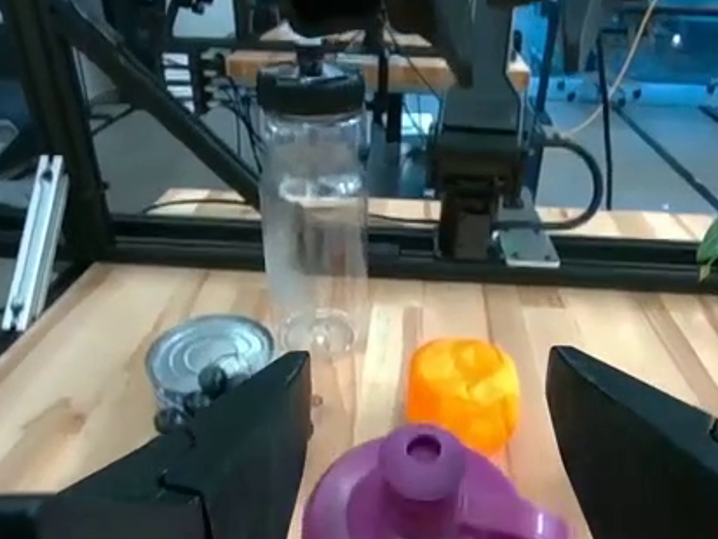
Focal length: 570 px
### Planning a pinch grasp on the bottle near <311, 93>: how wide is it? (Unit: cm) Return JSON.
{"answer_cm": 7.1}

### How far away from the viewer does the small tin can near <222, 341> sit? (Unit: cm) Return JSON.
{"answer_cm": 39.4}

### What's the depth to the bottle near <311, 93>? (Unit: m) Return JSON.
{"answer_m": 0.330}

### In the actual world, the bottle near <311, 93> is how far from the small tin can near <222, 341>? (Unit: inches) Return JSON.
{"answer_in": 7.0}

